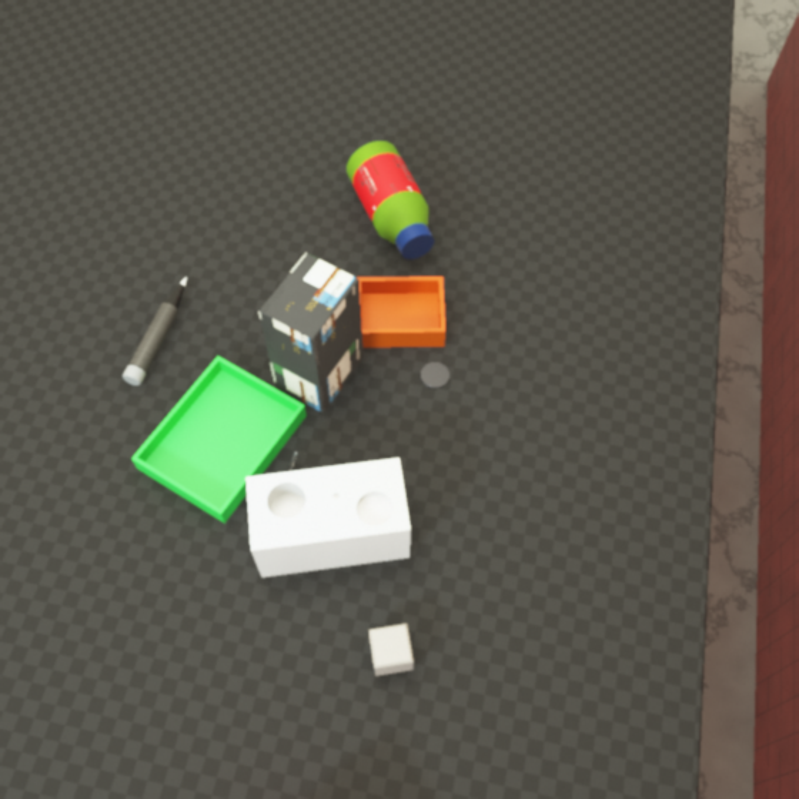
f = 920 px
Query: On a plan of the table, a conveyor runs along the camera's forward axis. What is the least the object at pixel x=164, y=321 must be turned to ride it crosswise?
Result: 72 degrees
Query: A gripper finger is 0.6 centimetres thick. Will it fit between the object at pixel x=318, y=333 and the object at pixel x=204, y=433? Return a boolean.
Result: true
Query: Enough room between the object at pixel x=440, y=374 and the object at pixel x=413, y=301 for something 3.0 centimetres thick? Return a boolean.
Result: false
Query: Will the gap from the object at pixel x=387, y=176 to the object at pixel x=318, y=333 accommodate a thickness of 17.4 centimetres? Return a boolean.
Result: false
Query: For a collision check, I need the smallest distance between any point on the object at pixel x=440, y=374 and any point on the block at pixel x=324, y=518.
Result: 9.2 centimetres
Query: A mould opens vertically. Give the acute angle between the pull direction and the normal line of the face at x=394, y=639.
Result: 0 degrees
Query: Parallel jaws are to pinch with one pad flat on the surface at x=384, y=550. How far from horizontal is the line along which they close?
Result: 0 degrees
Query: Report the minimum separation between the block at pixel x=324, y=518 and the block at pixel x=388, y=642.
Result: 5.4 centimetres
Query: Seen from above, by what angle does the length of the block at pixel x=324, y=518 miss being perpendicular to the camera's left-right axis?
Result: 81 degrees
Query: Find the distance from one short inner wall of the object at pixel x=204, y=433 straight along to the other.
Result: 10.0 centimetres
